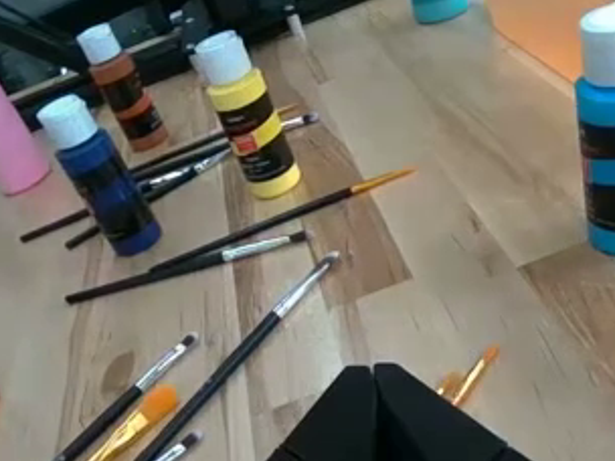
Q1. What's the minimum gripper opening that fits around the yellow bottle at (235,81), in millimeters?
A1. 30

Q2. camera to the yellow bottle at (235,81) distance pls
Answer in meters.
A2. 0.366

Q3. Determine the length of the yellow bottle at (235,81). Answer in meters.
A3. 0.099

